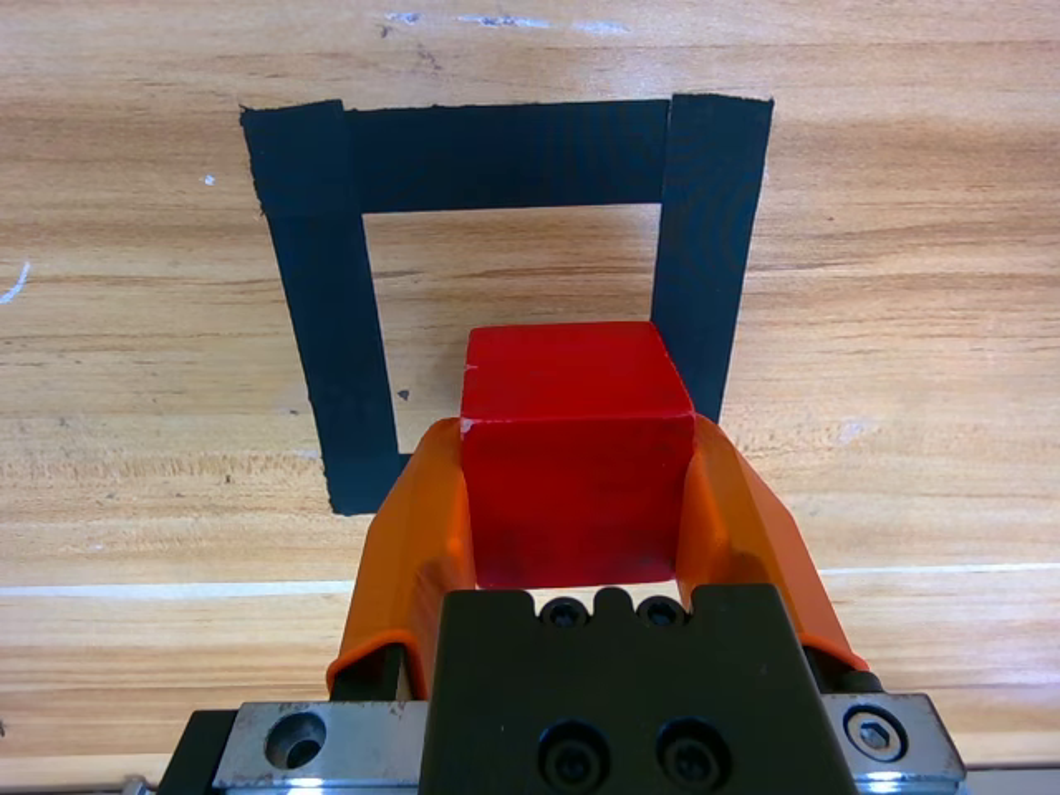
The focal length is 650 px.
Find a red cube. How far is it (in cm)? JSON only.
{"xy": [575, 409], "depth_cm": 10.9}
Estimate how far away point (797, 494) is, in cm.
17.8
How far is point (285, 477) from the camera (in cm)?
17.2
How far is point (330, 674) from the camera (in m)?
0.083
